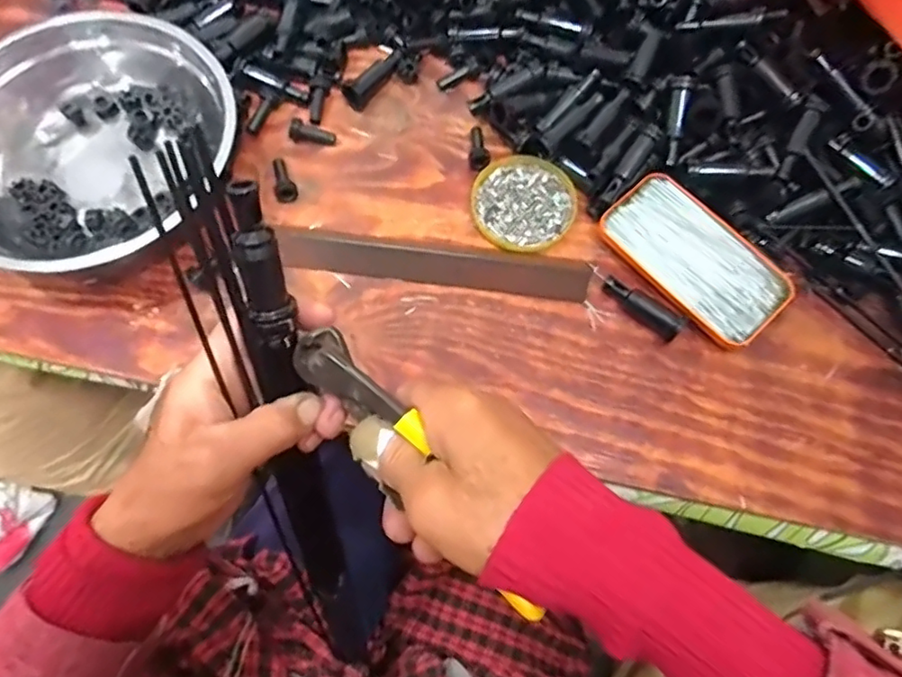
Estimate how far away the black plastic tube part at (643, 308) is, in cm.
44.0
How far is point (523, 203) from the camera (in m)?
0.47
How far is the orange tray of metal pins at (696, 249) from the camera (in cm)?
45.6
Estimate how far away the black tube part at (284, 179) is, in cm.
47.7
